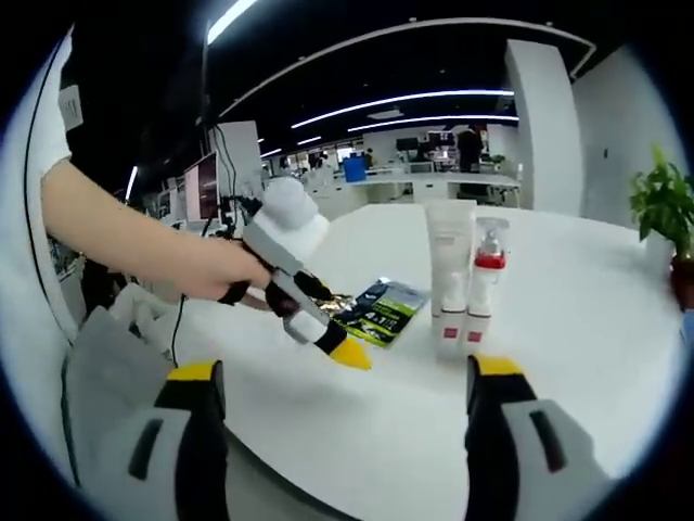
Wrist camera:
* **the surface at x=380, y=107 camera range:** 4647 mm.
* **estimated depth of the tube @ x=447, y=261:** 248 mm.
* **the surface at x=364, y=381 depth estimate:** 244 mm.
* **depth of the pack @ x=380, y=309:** 367 mm.
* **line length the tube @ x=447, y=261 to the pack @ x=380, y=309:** 157 mm.
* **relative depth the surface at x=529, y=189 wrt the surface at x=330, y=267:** 1326 mm.
